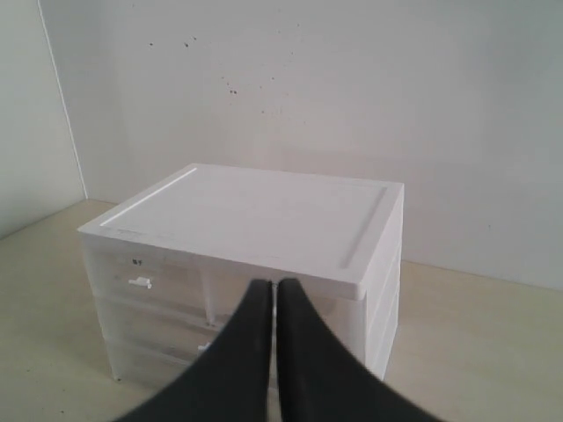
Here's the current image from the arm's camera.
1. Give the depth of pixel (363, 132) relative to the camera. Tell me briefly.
76.1 centimetres from the camera.
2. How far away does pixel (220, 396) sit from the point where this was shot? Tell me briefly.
It's 6.5 centimetres away.
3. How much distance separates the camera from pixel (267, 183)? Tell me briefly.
I'd estimate 61.0 centimetres.
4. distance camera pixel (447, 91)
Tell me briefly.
It's roughly 67.5 centimetres from the lens.
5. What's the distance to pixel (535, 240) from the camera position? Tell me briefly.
71.2 centimetres or so.
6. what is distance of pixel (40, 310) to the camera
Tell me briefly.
74.9 centimetres, roughly.
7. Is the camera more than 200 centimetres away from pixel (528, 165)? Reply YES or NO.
NO
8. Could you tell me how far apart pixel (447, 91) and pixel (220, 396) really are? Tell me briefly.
About 69.2 centimetres.
